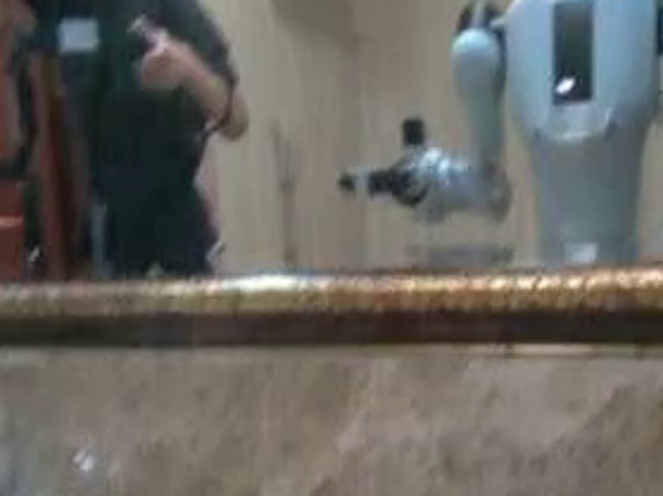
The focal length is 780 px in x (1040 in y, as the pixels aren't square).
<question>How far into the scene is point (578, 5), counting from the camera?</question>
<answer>132.7cm</answer>
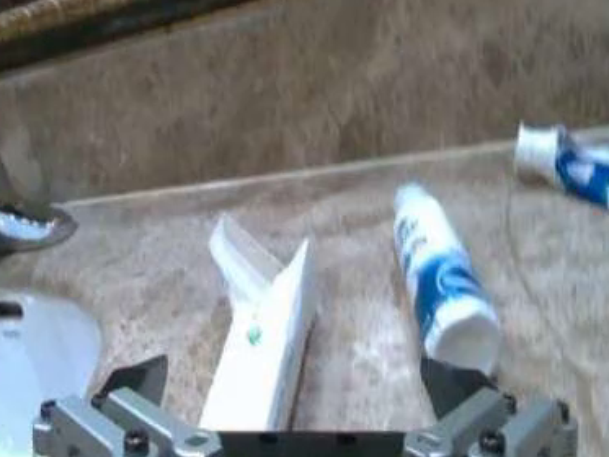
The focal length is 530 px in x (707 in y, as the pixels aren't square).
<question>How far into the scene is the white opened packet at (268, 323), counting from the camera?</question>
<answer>29.3cm</answer>
